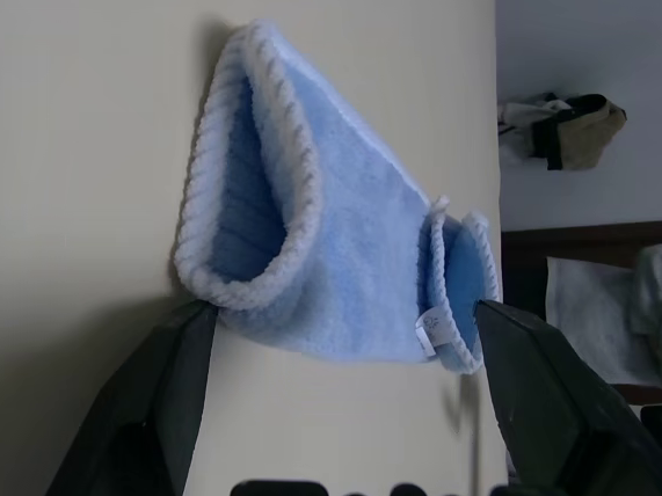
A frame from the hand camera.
Input: For grasp planning: is the width of the white tag at <431, 328> more than 4cm?
(a) No (b) Yes
Output: (a)
Input: On the screen, to get to the light blue terry towel at <346, 253>, which vertical direction does the white tag at <431, 328> need to take?
(a) up (b) down
Output: (a)
Input: From where the camera sits, is the white tag at <431, 328> farther or closer than the light blue terry towel at <346, 253>?
(a) closer (b) farther
Output: (b)
